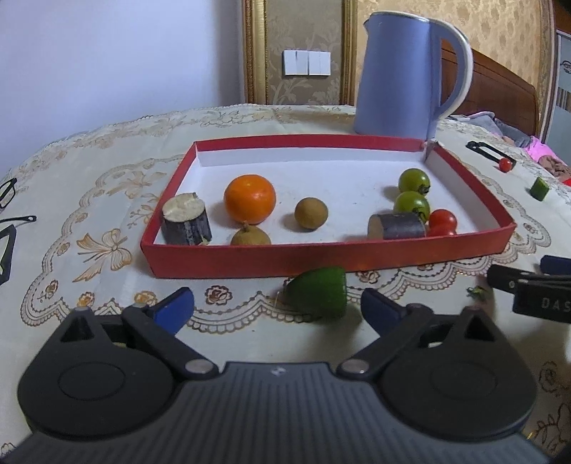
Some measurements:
Would a 0.6in slot accommodate the small yellow fruit at column 312, row 213 widthwise?
Options: Yes | No
No
Guess how far the red tray is from the lens.
Options: 7.1in | 19.1in | 31.4in | 11.6in
11.6in
What's the depth of the small yellow fruit at column 312, row 213 in this frame?
Options: 8.1in | 5.4in
8.1in
Is the blue kettle nearer the camera than the orange, or is it the reverse?
Options: the orange | the blue kettle
the orange
